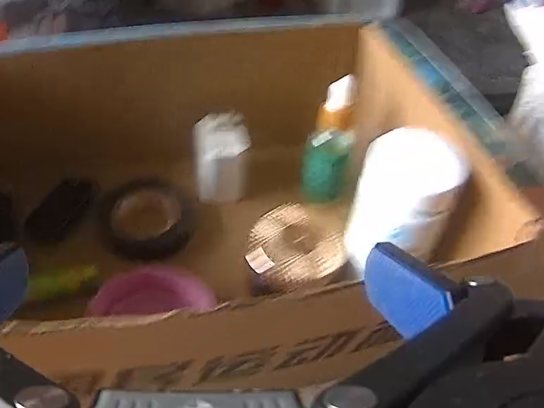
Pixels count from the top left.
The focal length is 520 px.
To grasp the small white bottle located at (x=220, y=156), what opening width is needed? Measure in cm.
4.0 cm or so.
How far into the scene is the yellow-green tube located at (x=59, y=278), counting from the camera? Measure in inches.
Maybe 12.3 in.
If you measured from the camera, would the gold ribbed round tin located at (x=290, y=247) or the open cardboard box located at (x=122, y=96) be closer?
the gold ribbed round tin
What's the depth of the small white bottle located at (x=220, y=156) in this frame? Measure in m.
The depth is 0.362 m.
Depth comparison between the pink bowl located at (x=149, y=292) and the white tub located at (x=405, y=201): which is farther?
The pink bowl is deeper.
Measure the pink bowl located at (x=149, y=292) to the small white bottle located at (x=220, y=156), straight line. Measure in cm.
The distance is about 10.8 cm.
